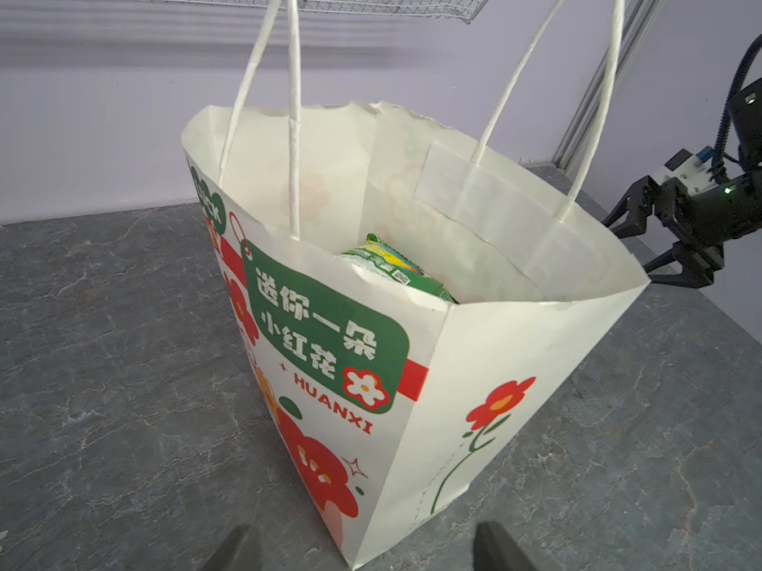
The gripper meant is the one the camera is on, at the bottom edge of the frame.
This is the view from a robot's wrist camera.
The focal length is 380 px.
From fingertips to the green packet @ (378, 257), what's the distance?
about 20.2 cm
